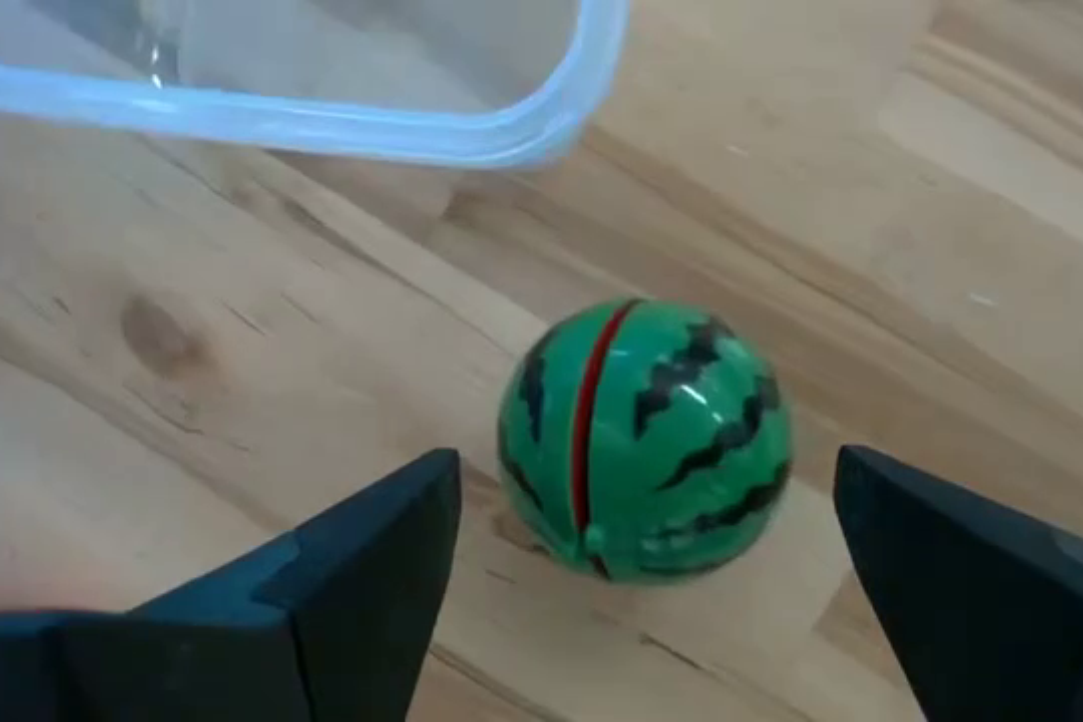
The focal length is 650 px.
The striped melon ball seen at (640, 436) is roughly 59 mm across.
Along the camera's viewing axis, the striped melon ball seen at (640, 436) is 118 mm out.
